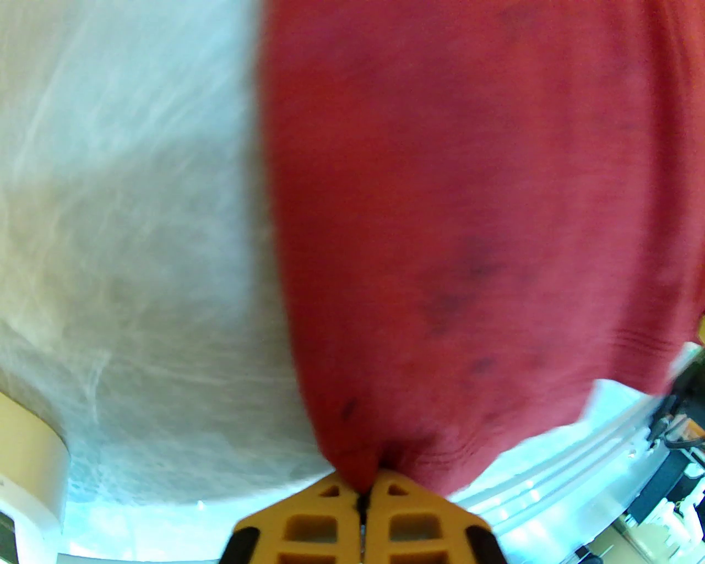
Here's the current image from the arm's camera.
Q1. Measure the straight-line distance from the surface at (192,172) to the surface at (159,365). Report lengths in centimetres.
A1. 4.0 cm.

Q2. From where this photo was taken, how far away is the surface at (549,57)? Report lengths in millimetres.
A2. 62 mm.

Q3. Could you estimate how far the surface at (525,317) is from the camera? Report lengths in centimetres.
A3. 9.1 cm.

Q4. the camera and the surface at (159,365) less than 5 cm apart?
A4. No.

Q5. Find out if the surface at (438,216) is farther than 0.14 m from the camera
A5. No.

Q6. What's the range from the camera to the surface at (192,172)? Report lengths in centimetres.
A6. 5.5 cm.

